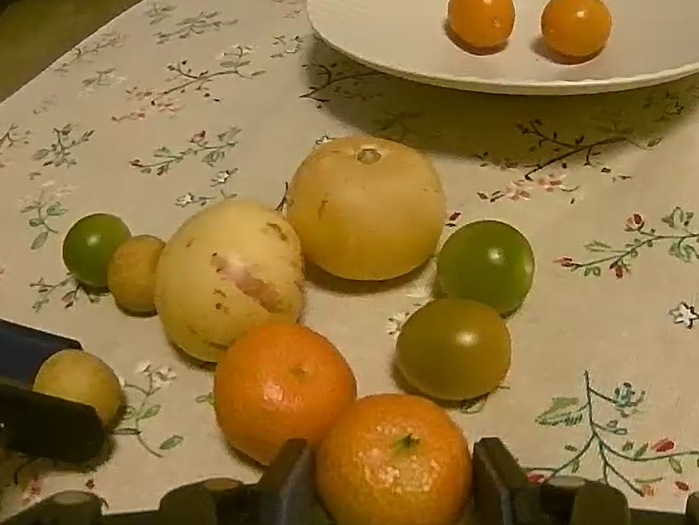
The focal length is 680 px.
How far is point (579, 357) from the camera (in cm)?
19.1
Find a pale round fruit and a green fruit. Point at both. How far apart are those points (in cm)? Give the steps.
Pale round fruit: pixel (364, 200), depth ≈ 20.3 cm
Green fruit: pixel (486, 261), depth ≈ 20.2 cm
Difference across the image ≈ 4.1 cm
Depth difference = 20.3 - 20.2 = 0.1 cm
Straight-line distance = √(difference across the image² + depth difference²) = √(4.1² + 0.1²) = 4.1 cm
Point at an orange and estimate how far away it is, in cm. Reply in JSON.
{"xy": [395, 475], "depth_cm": 14.5}
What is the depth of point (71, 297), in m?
0.243
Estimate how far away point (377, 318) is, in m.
0.218
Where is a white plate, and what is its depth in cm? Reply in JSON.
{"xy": [683, 14], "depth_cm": 28.7}
